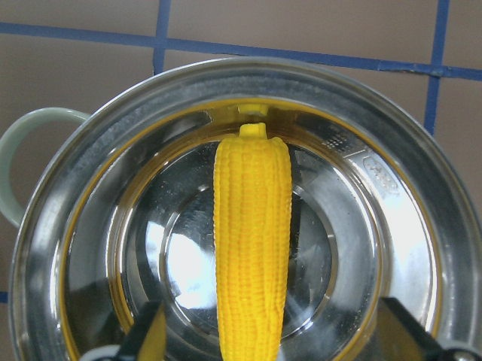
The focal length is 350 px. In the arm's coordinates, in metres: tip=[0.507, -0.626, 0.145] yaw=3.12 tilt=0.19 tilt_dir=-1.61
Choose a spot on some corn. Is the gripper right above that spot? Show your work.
Corn: at (251, 165)
Spot straight below the gripper: (262, 282)
Gap right in the picture ≈ -0.006 m
Gap up in the picture ≈ 0.071 m
Picture right, in the arm's axes = (cos(yaw), sin(yaw)) = (cos(3.12), sin(3.12)) = (-1.000, 0.022)
Picture up, in the arm's axes = (-sin(yaw), cos(yaw)) = (-0.022, -1.000)
Move = gap right × picture right + gap up × picture up = -0.006 × (-1.000, 0.022) + 0.071 × (-0.022, -1.000) = (0.004, -0.071) m
Target = tip + move = (0.507, -0.626) + (0.004, -0.071) = (0.511, -0.697) m
Length of the move = √(0.004² + (-0.071)²) = 0.071 m
Lined up (within 0.02 m)? 0.071 ≥ 0.02, so no
